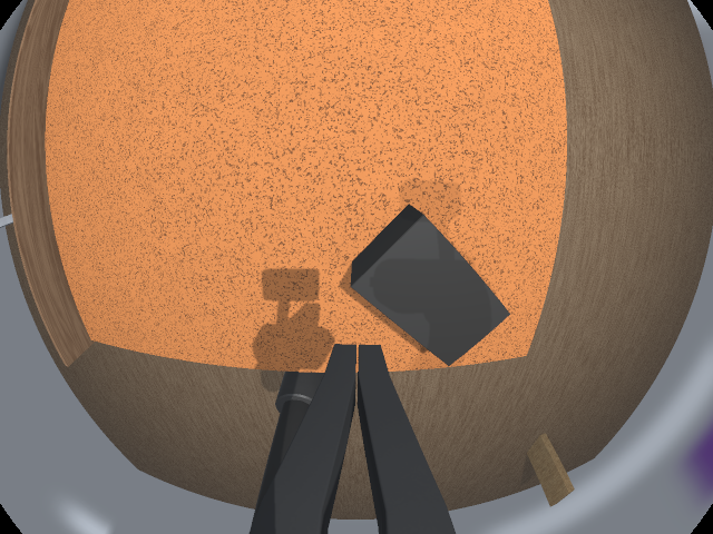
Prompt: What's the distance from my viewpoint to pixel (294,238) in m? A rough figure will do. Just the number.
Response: 0.35

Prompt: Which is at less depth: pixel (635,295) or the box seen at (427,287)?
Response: box seen at (427,287)

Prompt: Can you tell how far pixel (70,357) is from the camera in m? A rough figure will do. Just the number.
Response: 0.36

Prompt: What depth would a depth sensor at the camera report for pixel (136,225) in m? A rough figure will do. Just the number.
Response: 0.34

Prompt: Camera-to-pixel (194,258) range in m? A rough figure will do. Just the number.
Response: 0.36

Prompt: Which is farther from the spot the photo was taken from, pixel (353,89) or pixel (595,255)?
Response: pixel (595,255)

